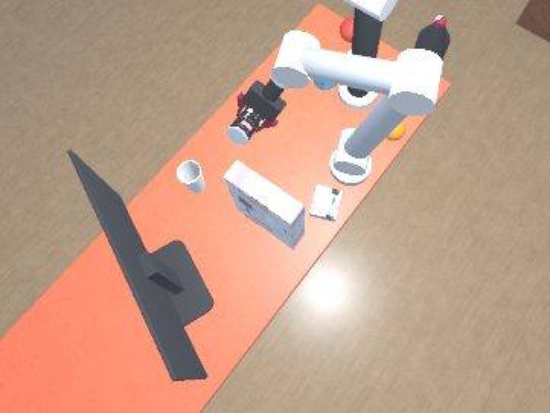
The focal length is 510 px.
Estimate depth: the box near (265, 204).
A. 0.63m
B. 1.18m
B

Is the camera closer to the can near (244, 127) than to the surface at (320, 351)?
A. Yes
B. No
A

Would you say the surface at (444, 20) lies more than 0.6m from where the camera is?
A. Yes
B. No
A

For my depth test, please say which of the surface at (325, 185) and the monitor near (153, 279) is the farther object.
A. the surface at (325, 185)
B. the monitor near (153, 279)
A

I'd like to know the distance between the surface at (444, 20) and the can near (244, 127).
A. 0.19m
B. 0.59m
C. 0.40m
D. 0.28m
B

i need the depth for the surface at (212, 191)
A. 1.49m
B. 2.80m
A

Check the photo: how much farther is the surface at (348, 249) than the surface at (366, 125)?
A. 0.61m
B. 1.07m
B

Give me the range from the camera to the surface at (406, 325).
A. 1.10m
B. 2.13m
C. 0.56m
B

